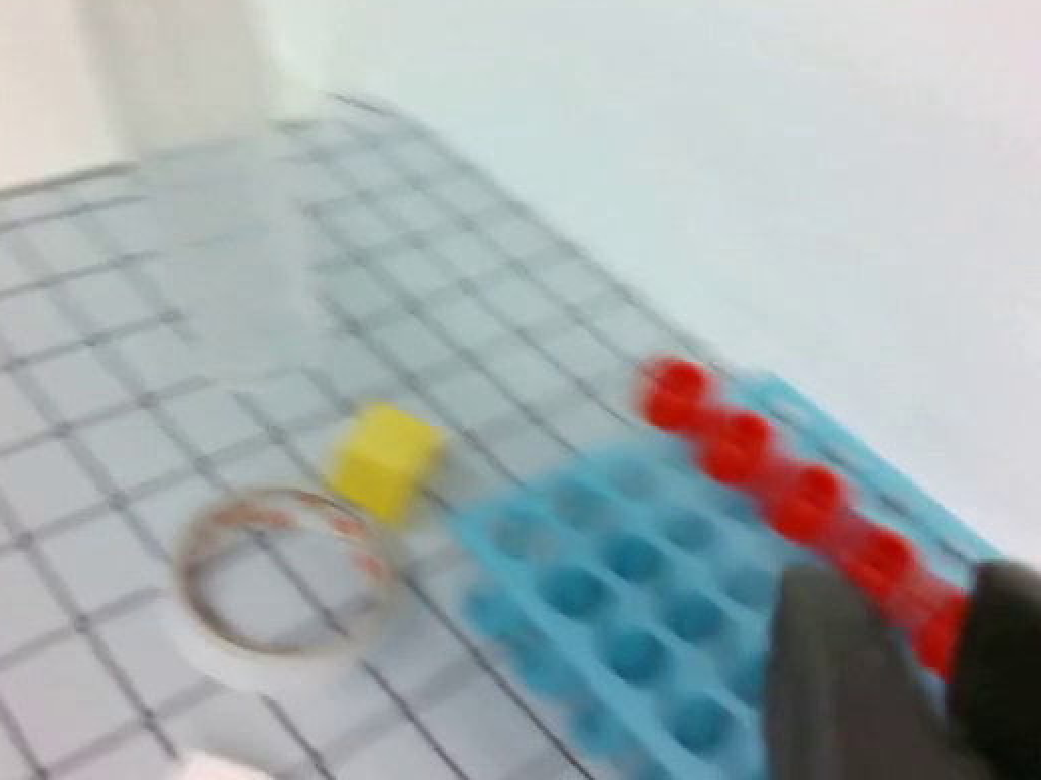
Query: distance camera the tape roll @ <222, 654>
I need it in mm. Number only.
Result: 451
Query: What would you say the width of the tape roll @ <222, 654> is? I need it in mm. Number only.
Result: 89
